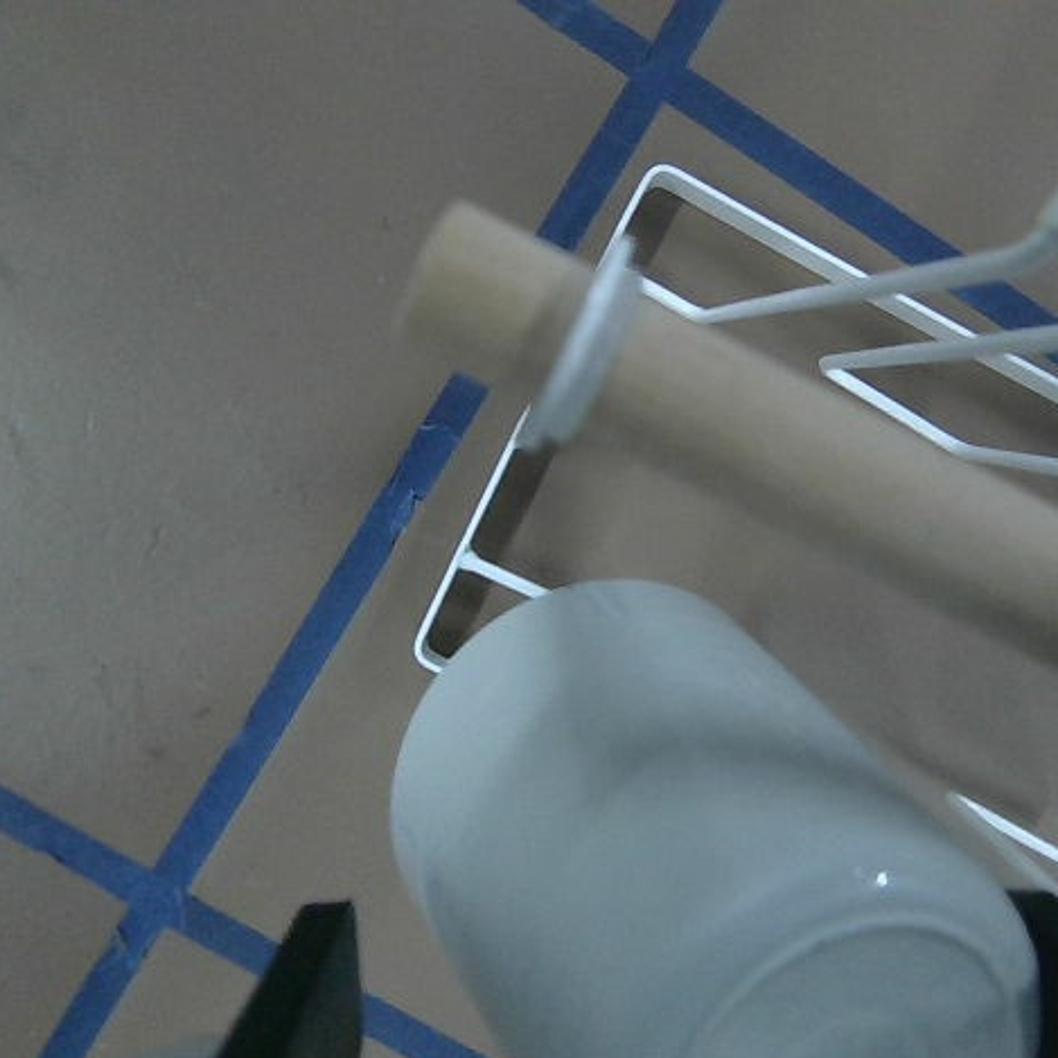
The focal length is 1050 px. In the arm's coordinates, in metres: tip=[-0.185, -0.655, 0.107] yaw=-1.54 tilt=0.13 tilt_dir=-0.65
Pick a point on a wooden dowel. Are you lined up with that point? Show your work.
Wooden dowel: at (883, 497)
Spot straight below the gripper: (606, 765)
Offset right in the image ≈ 0.008 m
Offset up in the image ≈ 0.062 m
Image right, in the arm's axes = (cos(yaw), sin(yaw)) = (cos(-1.54), sin(-1.54)) = (0.031, -1.000)
Image up, in the arm's axes = (-sin(yaw), cos(yaw)) = (1.000, 0.031)
Move = offset right × image right + offset up × image up = 0.008 × (0.031, -1.000) + 0.062 × (1.000, 0.031) = (0.062, -0.006) m
Target = tip + move = (-0.185, -0.655) + (0.062, -0.006) = (-0.123, -0.661) m
Distance to move = √(0.062² + (-0.006)²) = 0.062 m
Lined up (within 0.02 m)? 0.062 ≥ 0.02, so no
